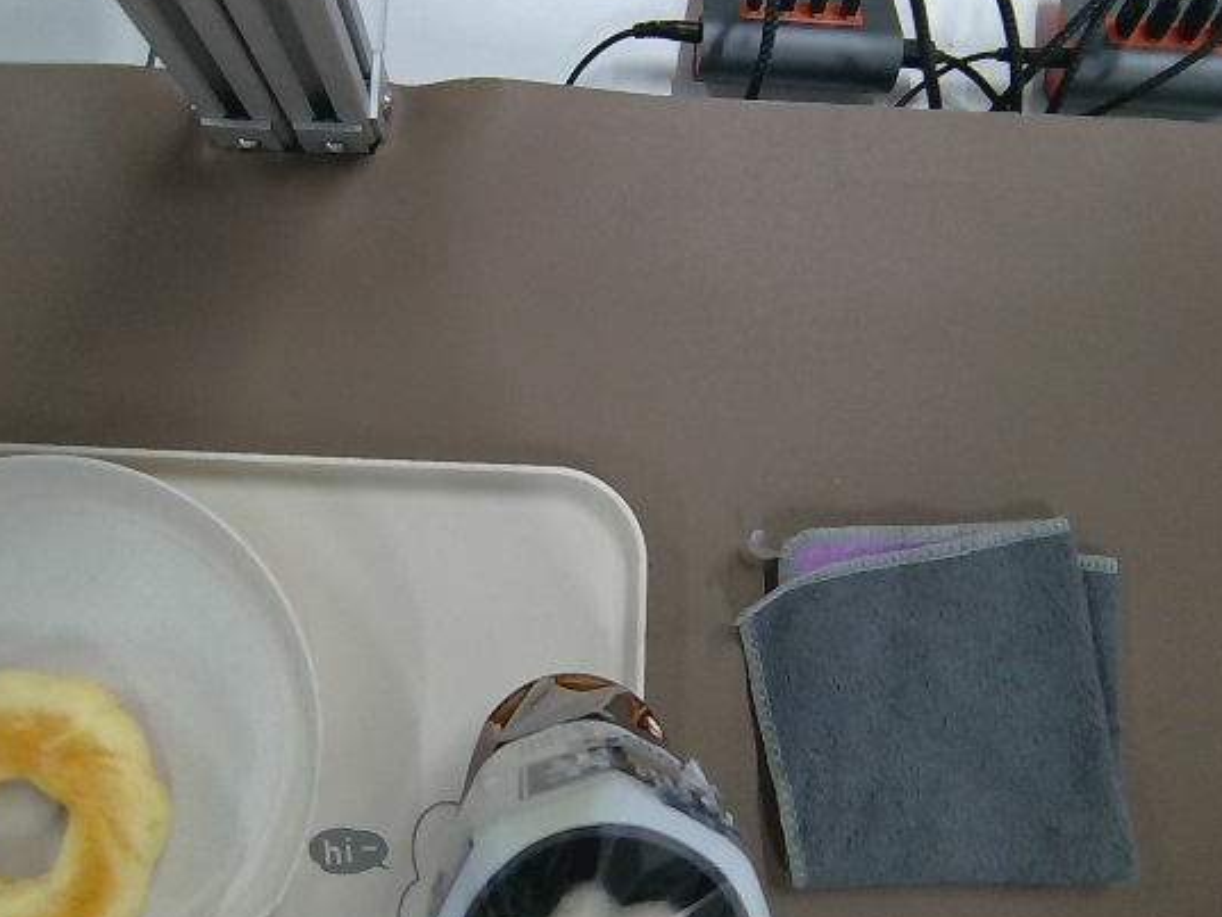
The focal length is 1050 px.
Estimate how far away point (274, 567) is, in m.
0.39
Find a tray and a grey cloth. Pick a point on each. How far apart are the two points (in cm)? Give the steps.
Tray: at (442, 585), depth ~ 38.9 cm
Grey cloth: at (934, 665), depth ~ 37.9 cm
Gap across the image ~ 18.0 cm
Depth gap = 38.9 - 37.9 = 1.0 cm
Total distance = sqrt(gap across the image**2 + depth gap**2) = sqrt(18.0**2 + 1.0**2) = 18.0 cm
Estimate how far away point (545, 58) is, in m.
0.52
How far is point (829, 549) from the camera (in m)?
0.38
